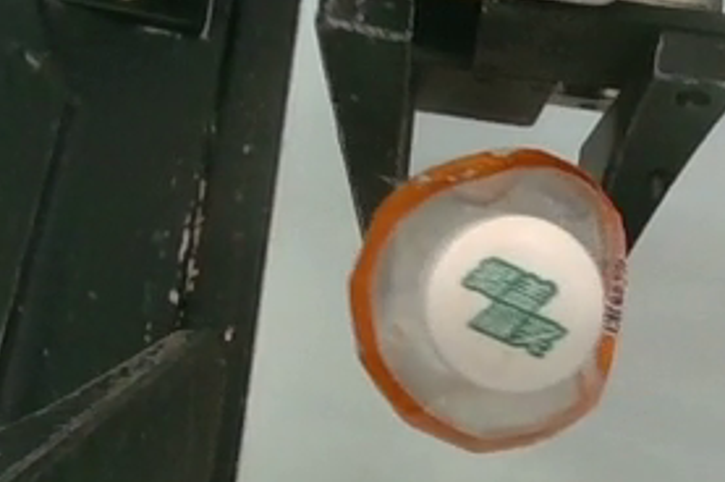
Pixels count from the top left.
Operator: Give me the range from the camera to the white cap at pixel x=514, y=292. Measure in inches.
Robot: 6.7 inches.
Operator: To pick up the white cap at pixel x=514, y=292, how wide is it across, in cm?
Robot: 3.0 centimeters.
